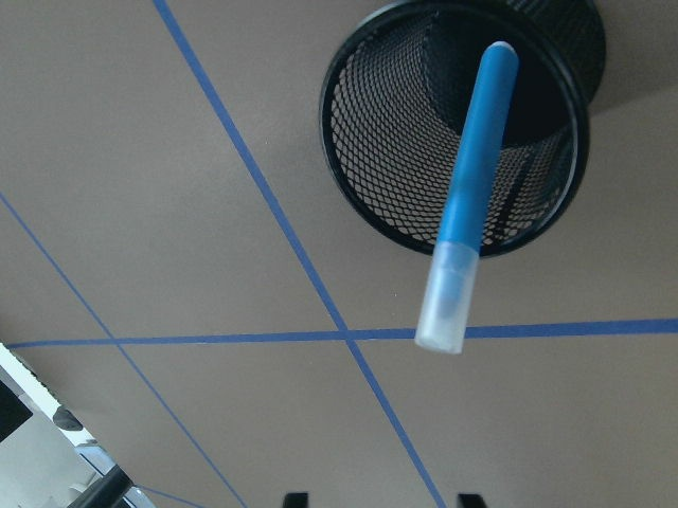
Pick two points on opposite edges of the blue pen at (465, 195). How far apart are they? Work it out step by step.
Real size: about 1.4 cm
Edges: (449, 192), (489, 200)
Size in pixels = sqrt((489 - 449)^2 + (200 - 192)^2) = 41 px
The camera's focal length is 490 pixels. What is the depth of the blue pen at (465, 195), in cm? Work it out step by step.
Distance = focal length * real size / size in pixels = 490 * 1.4 / 41 = 16.7 cm
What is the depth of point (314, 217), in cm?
35.6
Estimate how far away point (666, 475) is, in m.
0.330
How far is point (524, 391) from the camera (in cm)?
34.9
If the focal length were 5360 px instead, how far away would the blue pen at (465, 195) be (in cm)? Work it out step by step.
Distance = focal length * real size / size in pixels = 5360 * 1.4 / 41 = 183.0 cm
